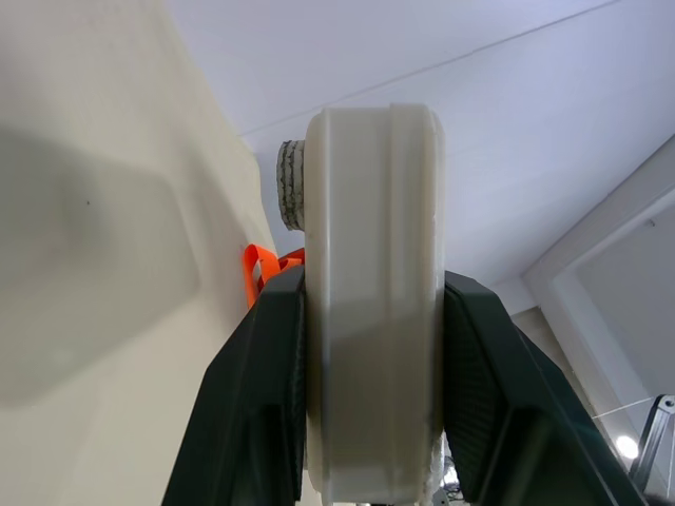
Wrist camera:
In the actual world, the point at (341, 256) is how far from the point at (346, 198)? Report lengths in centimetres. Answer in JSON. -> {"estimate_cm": 1.1}
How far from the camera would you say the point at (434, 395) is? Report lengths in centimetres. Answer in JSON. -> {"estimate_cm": 7.6}
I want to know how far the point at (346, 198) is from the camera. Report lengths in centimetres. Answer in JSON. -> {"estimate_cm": 7.8}
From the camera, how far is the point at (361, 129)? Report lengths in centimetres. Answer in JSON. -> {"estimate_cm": 8.0}
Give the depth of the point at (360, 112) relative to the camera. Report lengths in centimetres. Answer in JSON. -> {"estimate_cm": 8.1}
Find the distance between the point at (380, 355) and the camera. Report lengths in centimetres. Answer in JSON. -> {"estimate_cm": 7.6}
